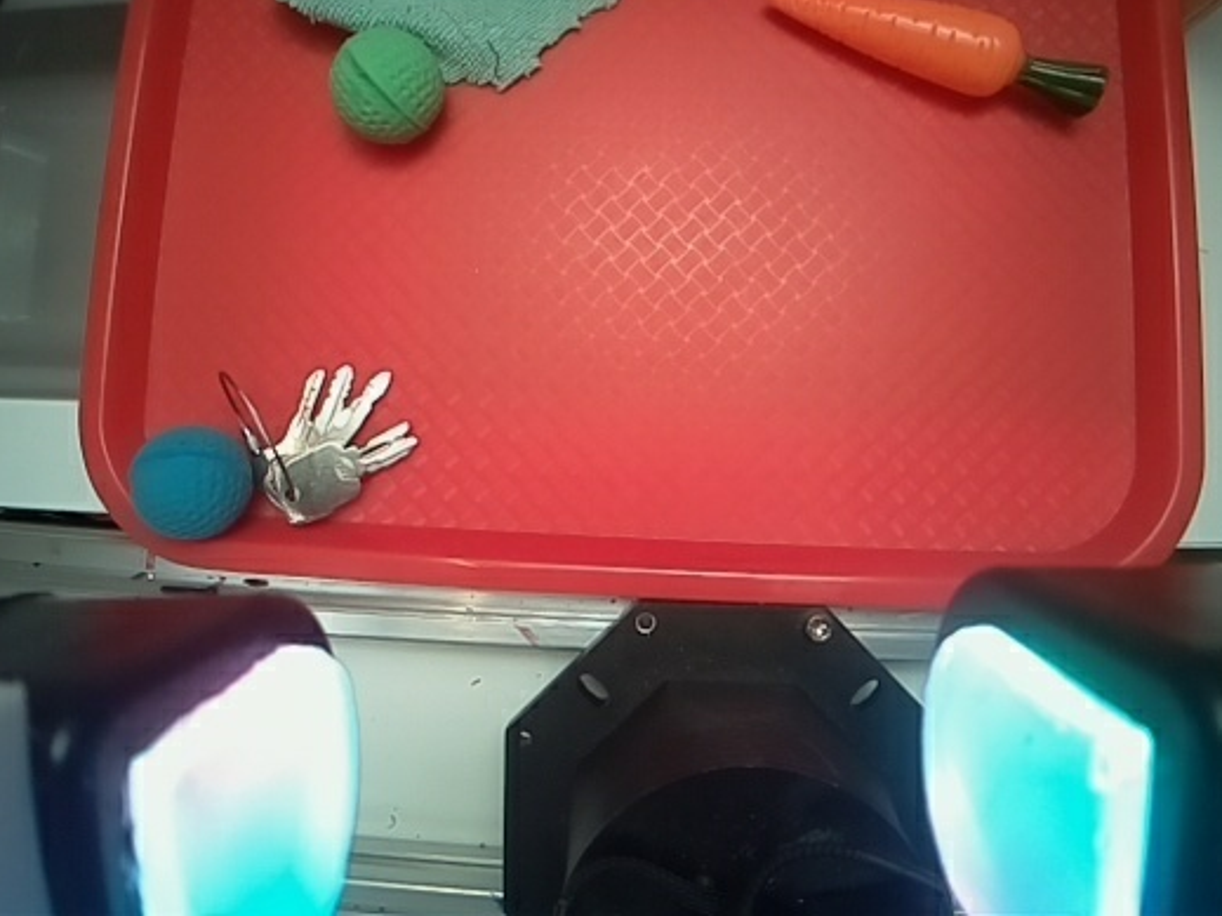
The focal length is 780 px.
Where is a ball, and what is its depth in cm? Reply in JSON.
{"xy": [189, 474], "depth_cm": 25.9}
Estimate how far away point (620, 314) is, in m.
0.295
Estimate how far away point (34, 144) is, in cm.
32.7
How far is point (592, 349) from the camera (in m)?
0.294
